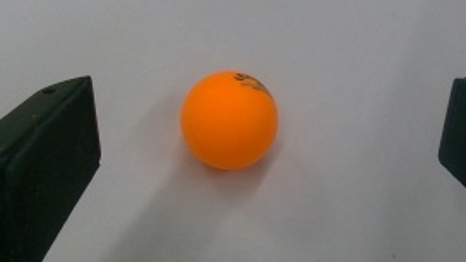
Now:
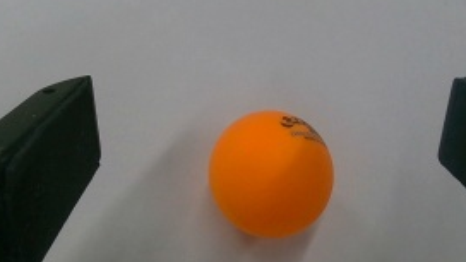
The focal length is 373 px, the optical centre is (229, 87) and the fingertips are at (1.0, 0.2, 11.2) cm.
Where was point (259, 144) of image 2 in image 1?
[218, 93]
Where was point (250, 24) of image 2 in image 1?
[222, 14]
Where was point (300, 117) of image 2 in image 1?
[252, 75]
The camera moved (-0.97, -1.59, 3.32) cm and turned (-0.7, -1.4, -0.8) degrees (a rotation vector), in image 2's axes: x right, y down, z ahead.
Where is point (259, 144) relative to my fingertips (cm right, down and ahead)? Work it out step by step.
Match in image 1: (218, 93)
Lens distortion: small
With the camera's turn undone = (218, 93) rotated by (0.7, 1.4, 0.8) degrees = (227, 88)
Disparity in y = 88 - 144 = -56 px
Pixels from centre = 88 - 87 = 1 px
Depth = (focal length × move down - pixels from centre × move ahead) / disparity = (373 × (-1.59) - 1 × 3.32) / (-56) = (-593.07 - 3.32) / (-56) = -596.39 / (-56) = 10.6 cm
Right of the camera = (x - centre x) × depth / focal length = (259 - 229) × 10.6 / 373 = 0.9 cm
Down from the camera = (y - centre y) × depth / focal length = (144 - 87) × 10.6 / 373 = 1.6 cm
Offset = (right, down, depth) - fingertips = (0.9, 1.6, 10.6) - (1.0, 0.2, 11.2) = (-0.1, 1.4, -0.6) cm
Between the fingers? maybe
